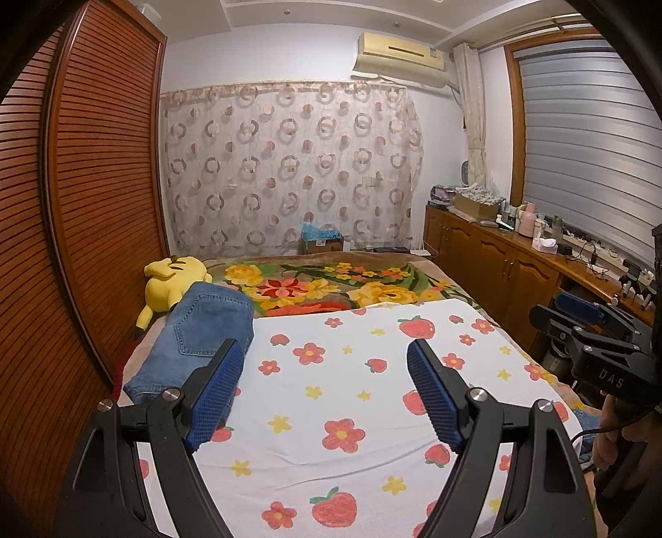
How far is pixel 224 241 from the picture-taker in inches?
78.72

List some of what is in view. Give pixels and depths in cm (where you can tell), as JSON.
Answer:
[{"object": "yellow plush toy", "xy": [174, 277], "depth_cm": 89.9}, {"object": "strawberry sheet", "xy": [352, 393], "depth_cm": 33.2}, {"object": "wardrobe", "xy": [104, 186]}]

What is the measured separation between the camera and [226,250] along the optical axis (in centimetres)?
203.3

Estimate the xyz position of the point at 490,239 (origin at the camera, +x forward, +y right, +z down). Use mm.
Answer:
(1443, 1120, -269)

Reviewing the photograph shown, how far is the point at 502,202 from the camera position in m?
1.549

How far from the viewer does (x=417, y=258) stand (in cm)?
161.0

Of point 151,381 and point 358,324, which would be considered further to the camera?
point 358,324

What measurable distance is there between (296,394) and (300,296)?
2.620ft

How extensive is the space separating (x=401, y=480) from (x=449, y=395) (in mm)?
223

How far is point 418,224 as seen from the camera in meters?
2.185

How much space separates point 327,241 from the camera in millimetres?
1970

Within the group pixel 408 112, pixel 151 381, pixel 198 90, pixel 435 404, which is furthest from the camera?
pixel 408 112

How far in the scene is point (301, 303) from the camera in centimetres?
106.2

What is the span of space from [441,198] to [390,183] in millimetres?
463

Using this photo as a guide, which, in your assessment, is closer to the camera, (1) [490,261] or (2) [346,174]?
(1) [490,261]

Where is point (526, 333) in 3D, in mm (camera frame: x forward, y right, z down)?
(1161, 1218, 326)

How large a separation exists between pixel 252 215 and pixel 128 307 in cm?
137.1

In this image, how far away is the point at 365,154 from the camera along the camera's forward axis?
1904mm
